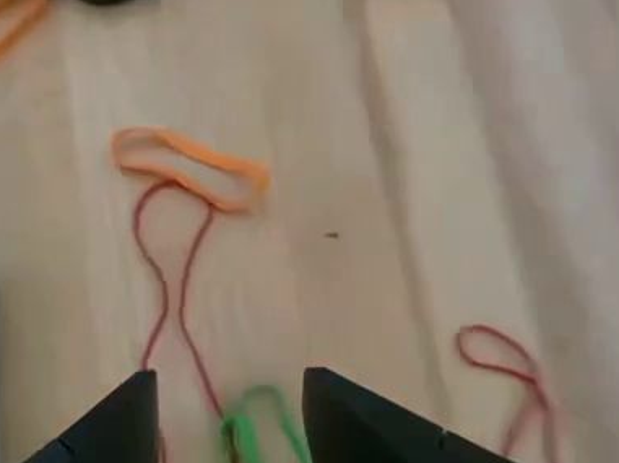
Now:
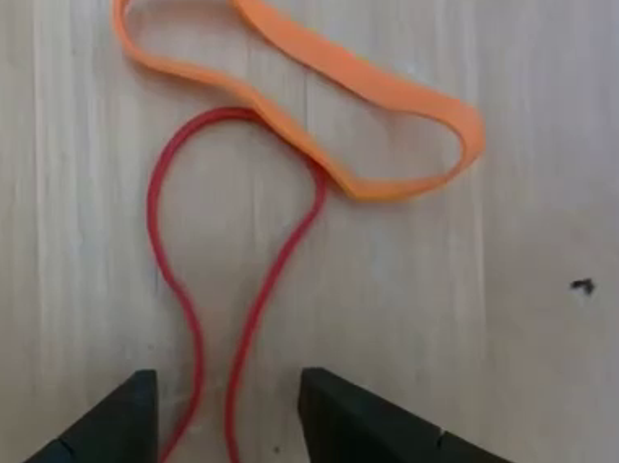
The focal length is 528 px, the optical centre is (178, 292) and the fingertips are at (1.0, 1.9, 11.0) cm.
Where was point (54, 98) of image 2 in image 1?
[89, 186]
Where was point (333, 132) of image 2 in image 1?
[211, 184]
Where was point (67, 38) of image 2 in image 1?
[91, 159]
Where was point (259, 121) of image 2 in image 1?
[178, 184]
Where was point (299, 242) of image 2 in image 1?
[205, 235]
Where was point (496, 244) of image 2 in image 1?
[289, 221]
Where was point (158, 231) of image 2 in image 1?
[140, 239]
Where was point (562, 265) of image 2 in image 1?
[319, 226]
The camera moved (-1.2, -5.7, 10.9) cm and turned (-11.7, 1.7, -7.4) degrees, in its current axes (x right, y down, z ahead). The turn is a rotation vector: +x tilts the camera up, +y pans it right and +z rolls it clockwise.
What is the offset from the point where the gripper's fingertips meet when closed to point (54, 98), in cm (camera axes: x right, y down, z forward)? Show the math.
In image 1: (89, 186)
Lens distortion: small
Corrected for the turn = (89, 186) rotated by (11.7, -1.7, 7.4) degrees = (89, 54)
Disparity in y = 54 - 98 = -44 px
Pixels from centre = 54 - 292 = -238 px
Depth = (focal length × move down - pixels from centre × move ahead) / disparity = (528 × (-5.7) - (-238) × 10.9) / (-44) = (-3009.6 - (-2594.2)) / (-44) = -415.4 / (-44) = 9.4 cm
Right of the camera = (x - centre x) × depth / focal length = (54 - 178) × 9.4 / 528 = -2.2 cm
Down from the camera = (y - centre y) × depth / focal length = (98 - 292) × 9.4 / 528 = -3.5 cm
From the fingertips = (right, down, depth) - fingertips = (-2.2, -3.5, 9.4) - (1.0, 1.9, 11.0) = (-3.2, -5.4, -1.6) cm
Between the fingers? no
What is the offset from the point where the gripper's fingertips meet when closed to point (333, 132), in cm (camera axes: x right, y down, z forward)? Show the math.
In image 1: (211, 184)
Lens distortion: small
Corrected for the turn = (211, 184) rotated by (11.7, -1.7, 7.4) degrees = (219, 70)
Disparity in x = 219 - 333 = -114 px
Pixels from centre = 219 - 178 = 41 px
Depth = (focal length × move right - pixels from centre × move ahead) / disparity = (528 × (-1.2) - 41 × 10.9) / (-114) = (-633.6 - 446.9) / (-114) = -1080.5 / (-114) = 9.5 cm
Right of the camera = (x - centre x) × depth / focal length = (333 - 178) × 9.5 / 528 = 2.8 cm
Down from the camera = (y - centre y) × depth / focal length = (132 - 292) × 9.5 / 528 = -2.9 cm
From the fingertips = (right, down, depth) - fingertips = (2.8, -2.9, 9.5) - (1.0, 1.9, 11.0) = (1.8, -4.8, -1.5) cm
Between the fingers? no
